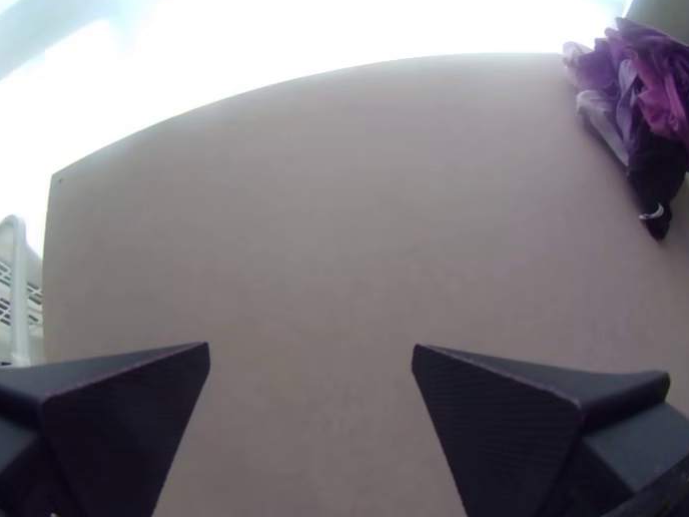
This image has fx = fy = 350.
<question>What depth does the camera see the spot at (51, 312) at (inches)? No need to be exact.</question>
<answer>The depth is 12in.</answer>
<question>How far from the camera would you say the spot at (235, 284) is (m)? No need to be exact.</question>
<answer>Maybe 0.32m.</answer>
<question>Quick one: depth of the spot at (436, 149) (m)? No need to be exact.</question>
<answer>0.41m or so.</answer>
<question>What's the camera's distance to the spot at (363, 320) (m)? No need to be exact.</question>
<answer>Maybe 0.32m.</answer>
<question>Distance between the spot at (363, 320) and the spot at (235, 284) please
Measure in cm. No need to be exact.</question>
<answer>Somewhere around 13cm.</answer>
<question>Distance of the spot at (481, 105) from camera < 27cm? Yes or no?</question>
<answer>no</answer>
